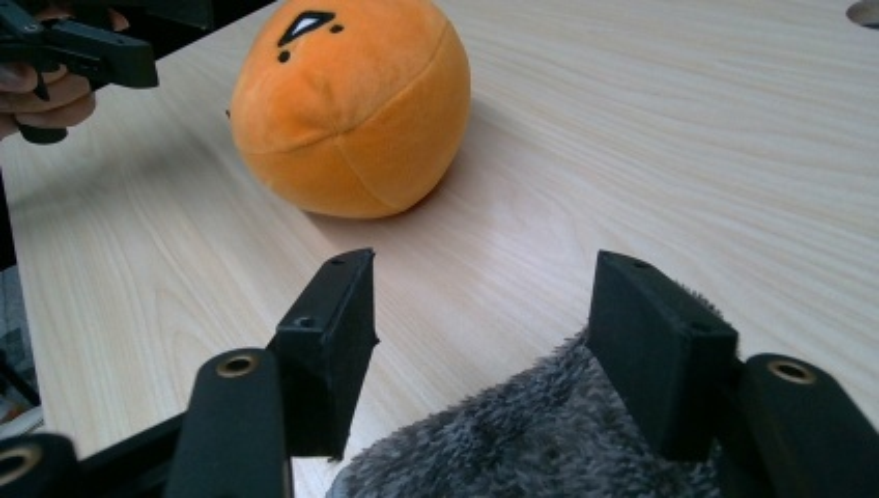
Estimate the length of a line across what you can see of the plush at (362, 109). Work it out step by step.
Actual size ≈ 11.5 cm
Opposite edges: (229, 109), (469, 109)
Size in the image = 469 - 229 = 240 px
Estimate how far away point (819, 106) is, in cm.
24.4
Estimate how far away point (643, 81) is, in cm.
29.1
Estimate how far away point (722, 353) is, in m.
0.067
